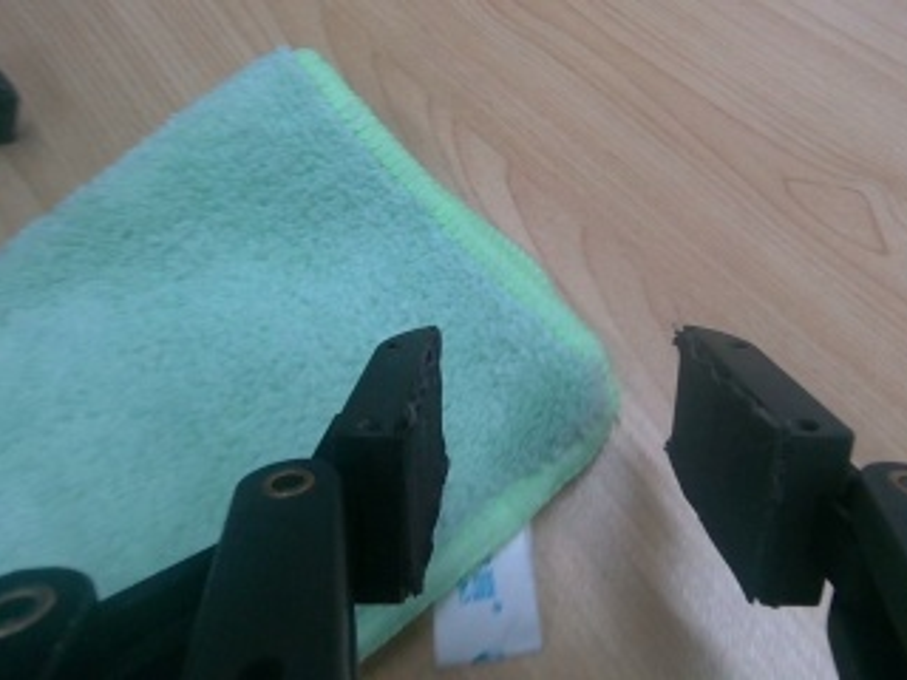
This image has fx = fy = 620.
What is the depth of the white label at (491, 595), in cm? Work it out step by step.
Real size ~ 1.9 cm
Edges: (440, 600), (533, 591)
Apparent size = sqrt((533 - 440)**2 + (600 - 591)**2) = 93 px
Depth = focal length * real size / apparent size = 620 * 1.9 / 93 = 12.7 cm
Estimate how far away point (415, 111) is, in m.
0.181
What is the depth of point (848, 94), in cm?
17.6
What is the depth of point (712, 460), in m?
0.087
